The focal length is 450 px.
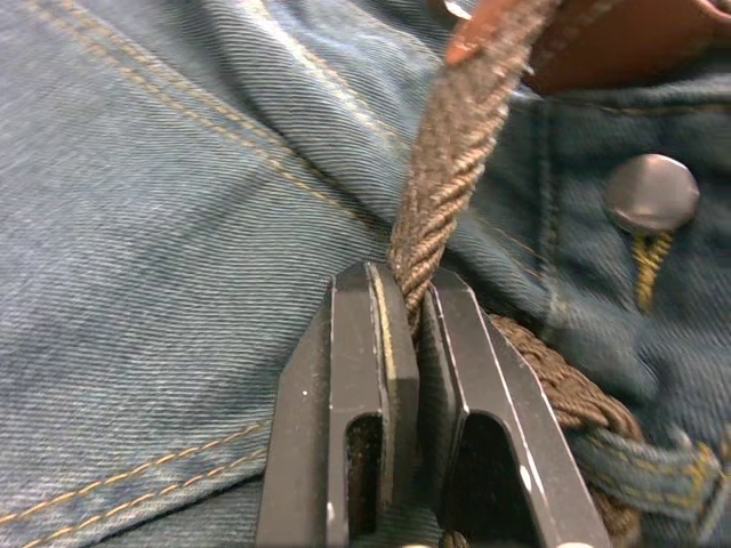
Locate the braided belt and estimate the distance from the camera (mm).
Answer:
(452, 142), 70 mm

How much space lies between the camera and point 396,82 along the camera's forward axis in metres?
0.120

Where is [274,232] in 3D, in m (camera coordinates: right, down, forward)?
(-0.020, -0.009, 0.102)

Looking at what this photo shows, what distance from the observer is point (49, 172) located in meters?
0.098

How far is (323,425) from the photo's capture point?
56 mm

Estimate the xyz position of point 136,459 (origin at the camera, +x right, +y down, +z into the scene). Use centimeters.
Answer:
(-3.9, 3.3, 7.8)

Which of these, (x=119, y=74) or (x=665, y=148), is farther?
(x=119, y=74)

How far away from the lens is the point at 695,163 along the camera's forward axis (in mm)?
88

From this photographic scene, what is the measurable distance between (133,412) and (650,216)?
0.349 ft

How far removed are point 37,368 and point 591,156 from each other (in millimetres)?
118

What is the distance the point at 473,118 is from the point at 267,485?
0.189ft

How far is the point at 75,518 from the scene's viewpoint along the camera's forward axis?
0.071 m

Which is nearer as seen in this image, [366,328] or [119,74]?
[366,328]

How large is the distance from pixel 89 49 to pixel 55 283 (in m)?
0.069

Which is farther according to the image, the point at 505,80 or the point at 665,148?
the point at 665,148

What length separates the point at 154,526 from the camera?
2.90 inches

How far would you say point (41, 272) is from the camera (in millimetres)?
84

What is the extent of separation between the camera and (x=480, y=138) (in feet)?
0.219
